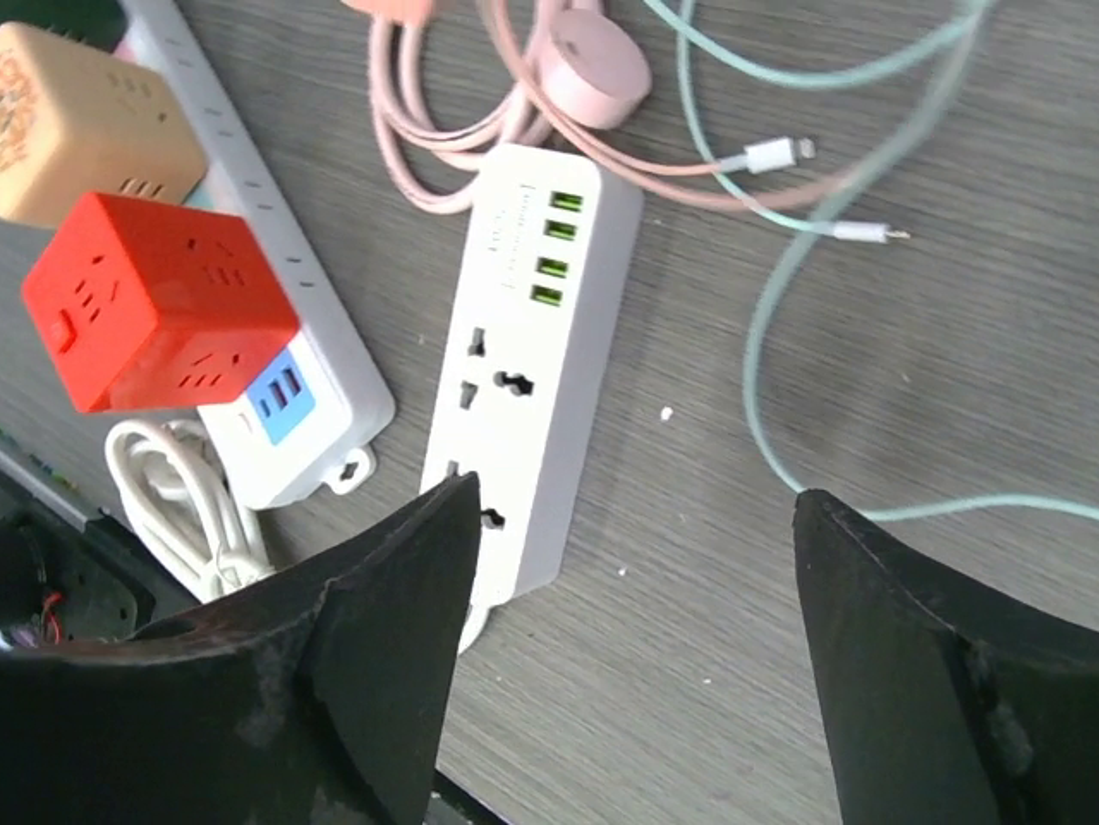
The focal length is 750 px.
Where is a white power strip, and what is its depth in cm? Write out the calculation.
Pixel: (557, 210)
Edge pixels: (480, 606), (567, 156)
Span in the image = sqrt((567 - 480)**2 + (606 - 156)**2) = 458 px
Actual span ~ 15.9 cm
Depth = focal length * actual span / span in the image = 750 * 15.9 / 458 = 26.0 cm
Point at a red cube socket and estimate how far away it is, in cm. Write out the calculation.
Pixel: (162, 313)
Edge pixels: (102, 194), (206, 402)
Span in the image = sqrt((206 - 102)**2 + (402 - 194)**2) = 233 px
Actual span ~ 8.4 cm
Depth = focal length * actual span / span in the image = 750 * 8.4 / 233 = 27.0 cm
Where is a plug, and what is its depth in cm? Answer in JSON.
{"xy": [66, 121], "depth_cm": 26.3}
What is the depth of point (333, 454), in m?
0.311
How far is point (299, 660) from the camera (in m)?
0.073
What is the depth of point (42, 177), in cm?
27.1
